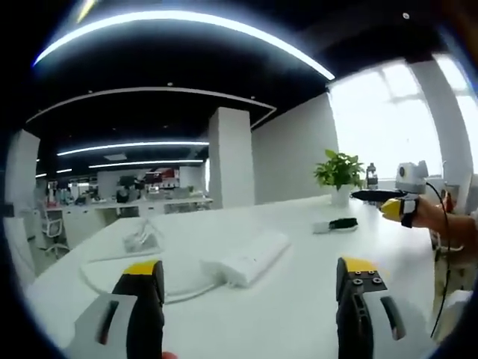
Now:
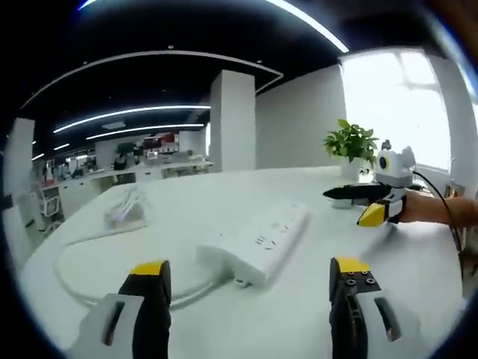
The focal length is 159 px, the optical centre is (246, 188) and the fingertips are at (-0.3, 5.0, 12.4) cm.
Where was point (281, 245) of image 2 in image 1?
[264, 260]
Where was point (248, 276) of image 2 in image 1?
[236, 280]
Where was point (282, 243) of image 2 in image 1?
[265, 258]
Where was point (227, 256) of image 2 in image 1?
[222, 266]
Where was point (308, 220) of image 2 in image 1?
[291, 244]
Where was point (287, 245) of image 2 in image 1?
[269, 260]
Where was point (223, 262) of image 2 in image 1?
[219, 271]
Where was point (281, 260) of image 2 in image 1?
[263, 269]
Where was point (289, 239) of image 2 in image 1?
[271, 257]
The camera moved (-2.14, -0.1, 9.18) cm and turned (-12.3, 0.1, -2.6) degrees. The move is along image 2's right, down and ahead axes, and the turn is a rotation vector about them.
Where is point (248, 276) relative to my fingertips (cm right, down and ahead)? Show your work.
In image 1: (236, 280)
Lens distortion: too large to triangulate
Depth ~ 14.2 cm
Right of the camera ~ 0.2 cm
Down from the camera ~ 8.8 cm
Offset = (right, down, depth) - fingertips = (0.2, 8.8, 14.2) - (-0.3, 5.0, 12.4) = (0.5, 3.8, 1.8) cm
Between the fingers? no
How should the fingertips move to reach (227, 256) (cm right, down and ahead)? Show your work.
In image 1: (222, 266)
Lens distortion: too large to triangulate
Depth ~ 15.4 cm
Right of the camera ~ -2.0 cm
Down from the camera ~ 7.0 cm
Offset = (right, down, depth) - fingertips = (-2.0, 7.0, 15.4) - (-0.3, 5.0, 12.4) = (-1.7, 2.0, 3.0) cm
Between the fingers? no
